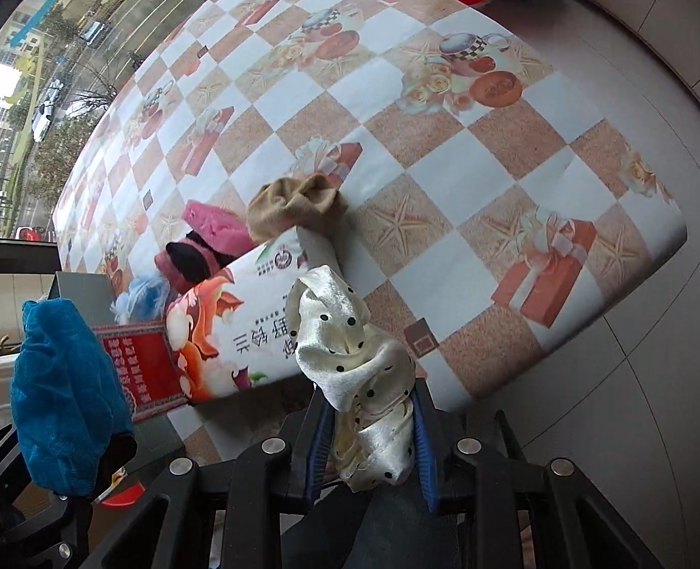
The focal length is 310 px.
the spot at [464, 234] depth from viewpoint = 0.225 m
estimated depth of the spot at [308, 426] = 0.086 m
closer to viewer the spot at [125, 412] vs the spot at [173, 346] = the spot at [125, 412]
viewer distance to the spot at [406, 181] = 0.242 m
